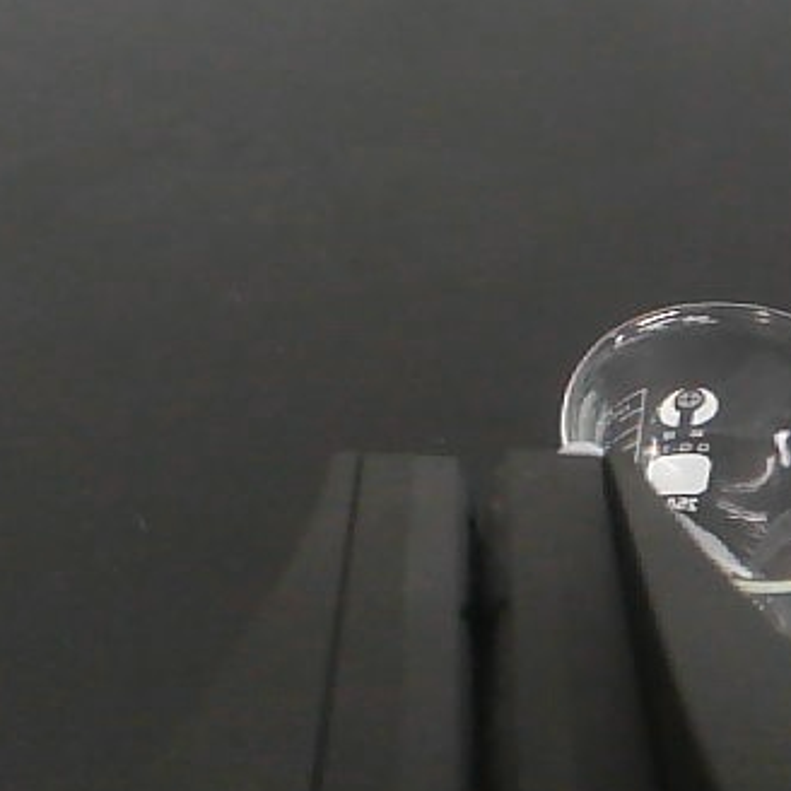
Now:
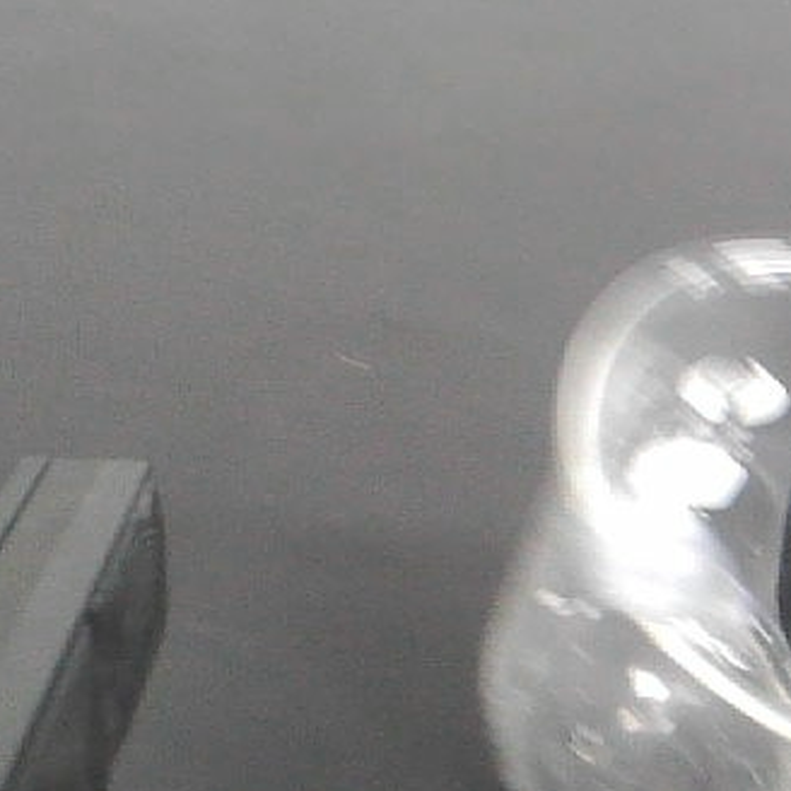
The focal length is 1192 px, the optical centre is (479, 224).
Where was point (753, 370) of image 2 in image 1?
[684, 384]
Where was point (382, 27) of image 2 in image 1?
[416, 189]
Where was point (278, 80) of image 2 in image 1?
[345, 243]
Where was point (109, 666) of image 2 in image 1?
on the gripper
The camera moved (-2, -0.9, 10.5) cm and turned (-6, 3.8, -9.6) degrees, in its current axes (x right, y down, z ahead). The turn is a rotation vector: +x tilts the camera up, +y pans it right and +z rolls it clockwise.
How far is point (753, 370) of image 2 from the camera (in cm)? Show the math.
Same point in image 1: (684, 384)
Lens distortion: small
With the camera's turn undone = (684, 384) rotated by (6, -3.8, 9.6) degrees = (584, 283)
Parallax in x = 584 − 753 = -169 px
Pixels from centre = 584 − 479 = 105 px
Depth = (focal length × move right − pixels from centre × move ahead) ÷ parallax = (1192 × (-2) − 105 × 10.5) ÷ (-169) = (-2384 − 1102.5) ÷ (-169) = -3486.5 ÷ (-169) = 20.6 cm
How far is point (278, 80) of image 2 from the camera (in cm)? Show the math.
Same point in image 1: (345, 243)
Lens distortion: small
With the camera's turn undone = (345, 243) rotated by (6, -3.8, 9.6) degrees = (273, 88)
Parallax in y = 88 − 80 = 8 px, too small to triangulate
Depth by eye ≈ 33.1 cm
